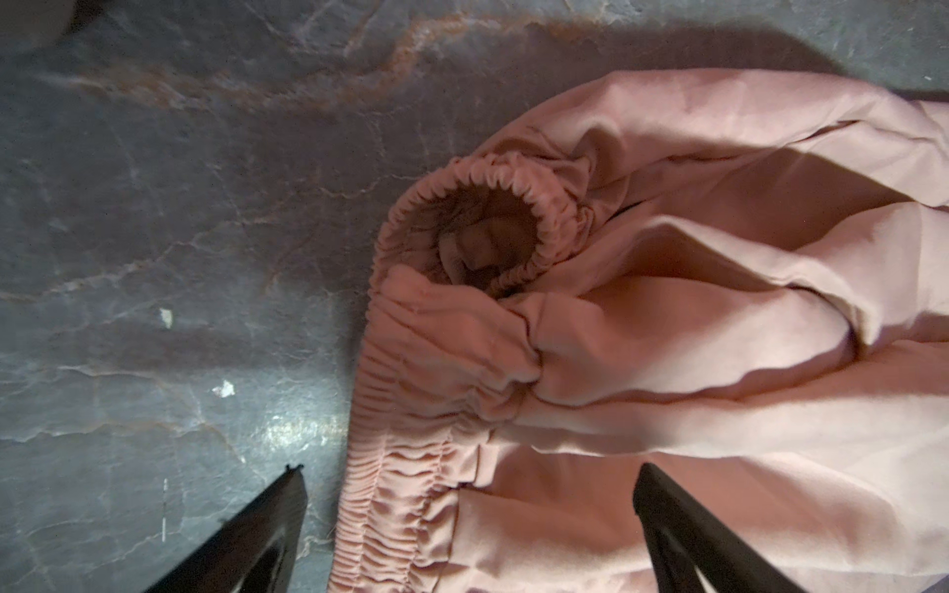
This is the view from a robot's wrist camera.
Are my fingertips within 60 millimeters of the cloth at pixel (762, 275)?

Nope.

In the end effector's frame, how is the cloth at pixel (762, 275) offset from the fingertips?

80 millimeters to the right; 52 millimeters up; 20 millimeters forward.

